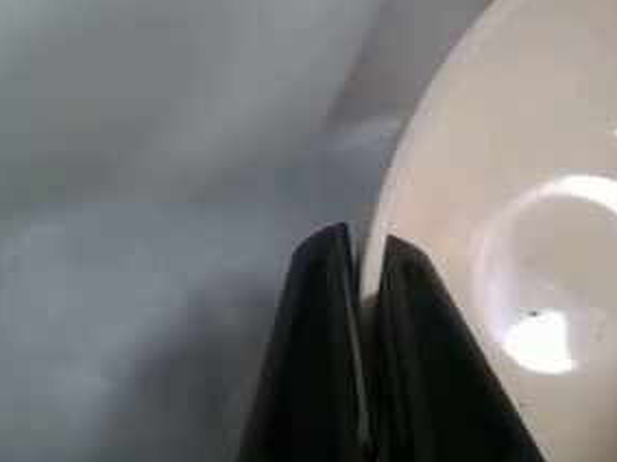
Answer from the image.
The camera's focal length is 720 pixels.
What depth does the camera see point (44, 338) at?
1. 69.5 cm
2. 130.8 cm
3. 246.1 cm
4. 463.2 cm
1. 69.5 cm
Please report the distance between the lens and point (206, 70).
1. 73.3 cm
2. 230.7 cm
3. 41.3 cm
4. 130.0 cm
3. 41.3 cm
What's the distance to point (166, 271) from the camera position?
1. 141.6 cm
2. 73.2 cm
2. 73.2 cm
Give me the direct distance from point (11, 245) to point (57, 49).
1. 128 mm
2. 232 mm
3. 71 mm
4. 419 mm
4. 419 mm
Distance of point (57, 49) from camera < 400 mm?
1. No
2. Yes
2. Yes
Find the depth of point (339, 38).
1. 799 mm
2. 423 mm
2. 423 mm
